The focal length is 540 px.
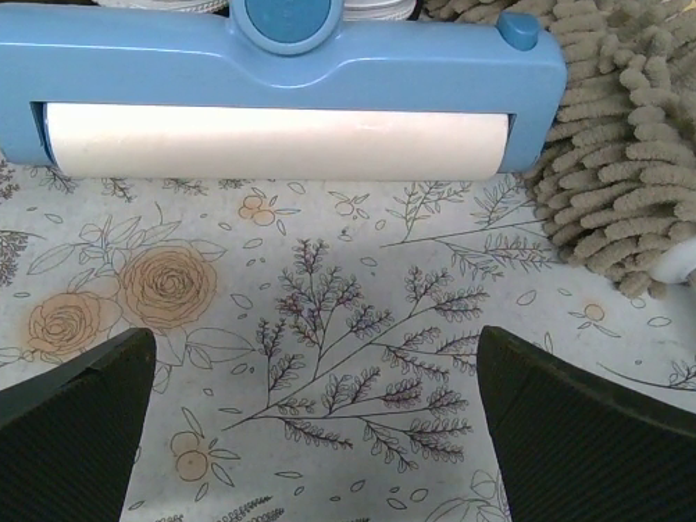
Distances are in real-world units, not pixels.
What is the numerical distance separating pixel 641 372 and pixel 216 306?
17.0 cm

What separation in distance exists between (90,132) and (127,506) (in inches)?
5.39

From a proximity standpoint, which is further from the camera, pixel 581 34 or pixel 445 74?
pixel 581 34

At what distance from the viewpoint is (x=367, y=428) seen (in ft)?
0.635

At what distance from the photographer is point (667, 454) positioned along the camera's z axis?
7.0 centimetres

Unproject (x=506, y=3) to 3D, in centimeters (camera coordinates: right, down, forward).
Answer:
(7.3, -12.0, 25.5)

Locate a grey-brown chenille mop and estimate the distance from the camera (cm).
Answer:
[646,124], 20.5 cm

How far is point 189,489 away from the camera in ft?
0.575

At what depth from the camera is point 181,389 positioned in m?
0.191

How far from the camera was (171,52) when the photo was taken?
18.9 centimetres

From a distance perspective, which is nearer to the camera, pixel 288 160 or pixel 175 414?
pixel 175 414

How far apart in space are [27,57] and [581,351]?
0.237 m

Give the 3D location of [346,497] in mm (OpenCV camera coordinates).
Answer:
(-1, 80, 181)

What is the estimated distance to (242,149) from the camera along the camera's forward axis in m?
0.215

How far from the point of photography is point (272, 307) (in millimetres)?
212

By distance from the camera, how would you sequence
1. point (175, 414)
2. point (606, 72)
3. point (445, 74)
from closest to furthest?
1. point (175, 414)
2. point (445, 74)
3. point (606, 72)

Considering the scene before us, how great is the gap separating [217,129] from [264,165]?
2.5 centimetres

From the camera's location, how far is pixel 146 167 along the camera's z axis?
218mm
